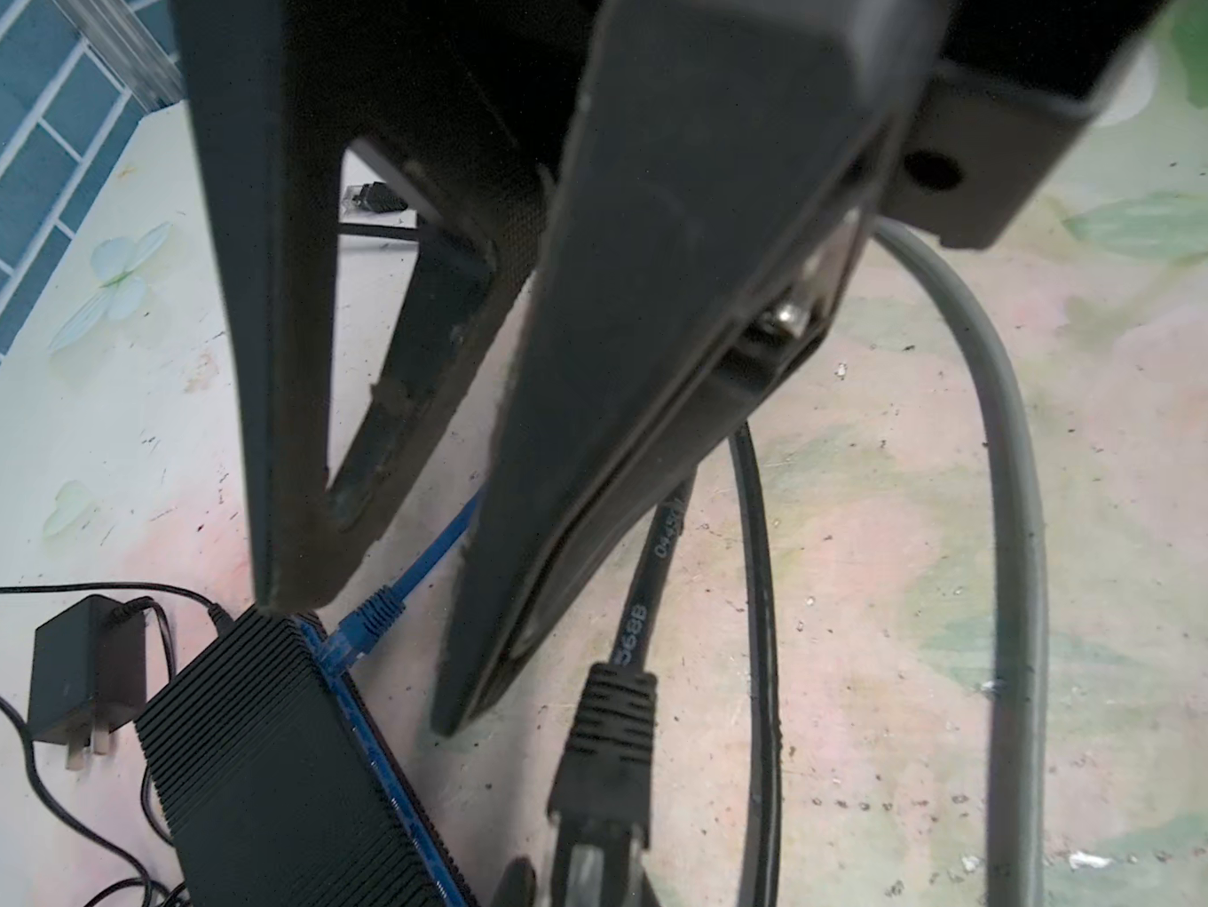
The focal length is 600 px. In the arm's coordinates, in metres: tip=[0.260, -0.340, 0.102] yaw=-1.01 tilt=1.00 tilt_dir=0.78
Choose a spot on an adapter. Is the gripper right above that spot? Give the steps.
Adapter: at (91, 651)
Going straight down, the gripper lands at: (665, 882)
Error right in the image ≈ -0.230 m
Error up in the image ≈ 0.081 m
Image right, in the arm's axes = (cos(yaw), sin(yaw)) = (cos(-1.01), sin(-1.01)) = (0.532, -0.847)
Image up, in the arm's axes = (-sin(yaw), cos(yaw)) = (0.847, 0.532)
Move = error right × image right + error up × image up = -0.230 × (0.532, -0.847) + 0.081 × (0.847, 0.532) = (-0.054, 0.238) m
New position = tip + move = (0.260, -0.340) + (-0.054, 0.238) = (0.206, -0.102) m
Distance to move = √((-0.054)² + 0.238²) = 0.244 m
Lined up (within 0.02 m)? 0.244 ≥ 0.02, so no
